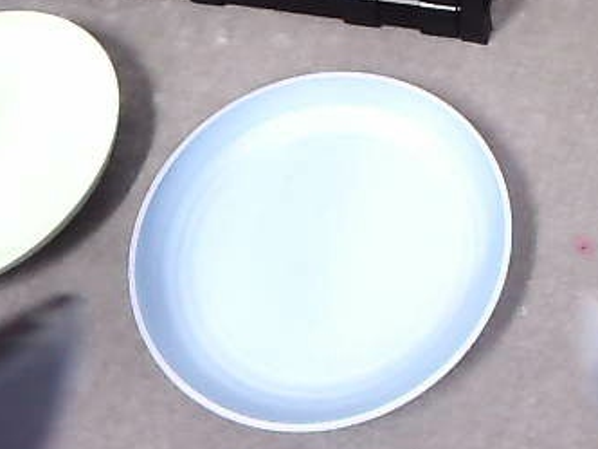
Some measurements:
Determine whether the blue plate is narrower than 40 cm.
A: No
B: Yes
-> B
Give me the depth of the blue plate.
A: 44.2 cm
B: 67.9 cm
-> A
